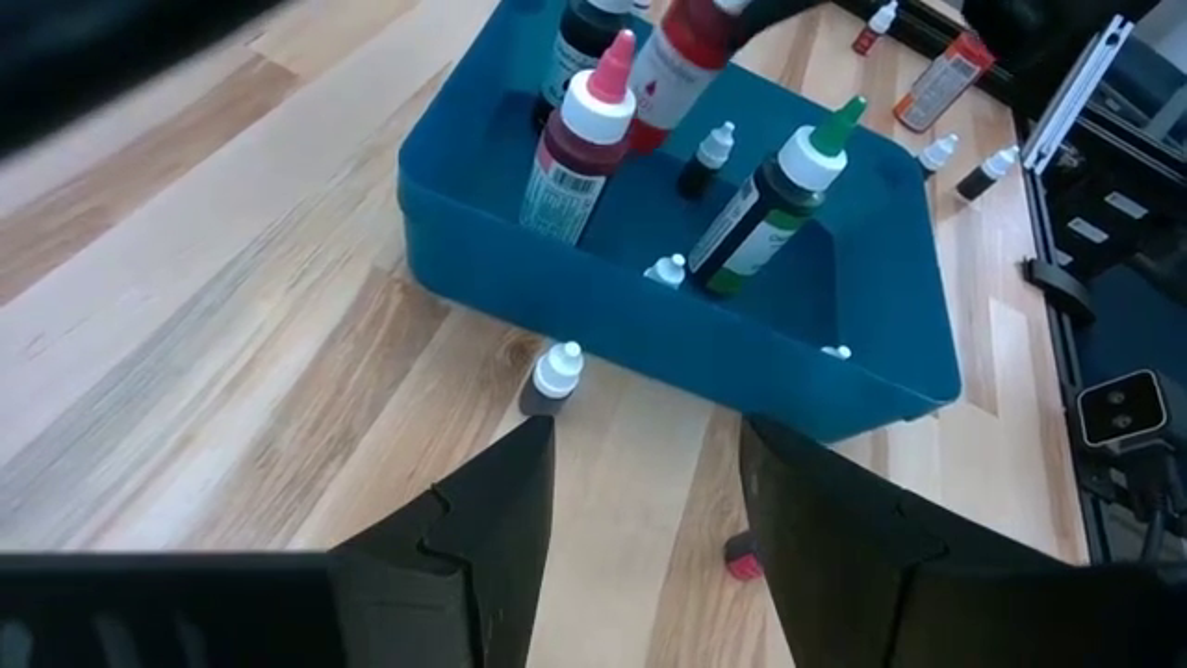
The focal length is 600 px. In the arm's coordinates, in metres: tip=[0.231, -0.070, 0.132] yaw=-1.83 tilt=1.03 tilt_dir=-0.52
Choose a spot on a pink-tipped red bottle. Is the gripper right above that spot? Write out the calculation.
Pink-tipped red bottle: pixel (579, 138)
Where the gripper would land: (475, 607)
Offset right in the picture ≈ 0.001 m
Offset up in the picture ≈ 0.152 m
Picture right, in the arm's axes = (cos(yaw), sin(yaw)) = (cos(-1.83), sin(-1.83)) = (-0.256, -0.967)
Picture up, in the arm's axes = (-sin(yaw), cos(yaw)) = (0.967, -0.256)
Move = offset right · picture right + offset up · picture up = 0.001 · (-0.256, -0.967) + 0.152 · (0.967, -0.256) = (0.147, -0.040) m
New position = tip + move = (0.231, -0.070) + (0.147, -0.040) = (0.378, -0.110) m
Distance to move = √(0.147² + (-0.040)²) = 0.152 m
Lined up (within 0.02 m)? 0.152 ≥ 0.02, so no
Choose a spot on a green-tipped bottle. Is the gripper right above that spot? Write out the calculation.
Green-tipped bottle: pixel (770, 206)
Where the gripper would land: (475, 607)
Offset right in the picture ≈ 0.097 m
Offset up in the picture ≈ 0.163 m
Picture right, in the arm's axes = (cos(yaw), sin(yaw)) = (cos(-1.83), sin(-1.83)) = (-0.256, -0.967)
Picture up, in the arm's axes = (-sin(yaw), cos(yaw)) = (0.967, -0.256)
Move = offset right · picture right + offset up · picture up = 0.097 · (-0.256, -0.967) + 0.163 · (0.967, -0.256) = (0.133, -0.136) m
New position = tip + move = (0.231, -0.070) + (0.133, -0.136) = (0.364, -0.206) m
Distance to move = √(0.133² + (-0.136)²) = 0.190 m
Lined up (within 0.02 m)? 0.190 ≥ 0.02, so no
